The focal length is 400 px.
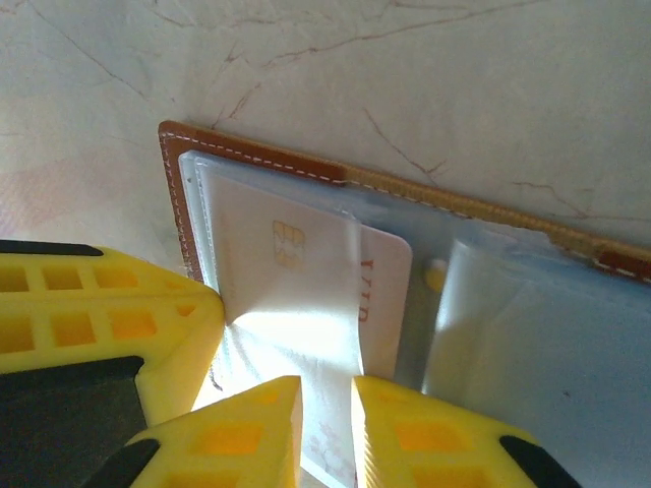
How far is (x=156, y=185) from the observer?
12.7 centimetres

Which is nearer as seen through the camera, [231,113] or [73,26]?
[231,113]

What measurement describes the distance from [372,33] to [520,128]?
28 millimetres

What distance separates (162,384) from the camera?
0.086 meters

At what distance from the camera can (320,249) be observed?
0.269 feet

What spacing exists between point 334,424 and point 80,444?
5.8cm

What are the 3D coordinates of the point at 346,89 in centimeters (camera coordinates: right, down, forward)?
(0.5, -2.8, 7.2)

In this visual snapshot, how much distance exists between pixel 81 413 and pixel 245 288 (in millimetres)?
44

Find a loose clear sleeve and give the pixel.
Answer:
(529, 346)

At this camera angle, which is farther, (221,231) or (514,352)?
(221,231)

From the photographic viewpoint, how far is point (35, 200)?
0.209 meters

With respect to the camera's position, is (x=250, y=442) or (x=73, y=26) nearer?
(x=250, y=442)

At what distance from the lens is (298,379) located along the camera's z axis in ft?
0.283

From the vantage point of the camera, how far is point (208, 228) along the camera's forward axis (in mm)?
106

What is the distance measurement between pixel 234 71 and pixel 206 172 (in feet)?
0.079

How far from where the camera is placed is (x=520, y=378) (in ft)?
0.212

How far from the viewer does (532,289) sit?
0.059m

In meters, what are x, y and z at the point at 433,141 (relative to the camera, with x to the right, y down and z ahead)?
(0.019, -0.017, 0.067)
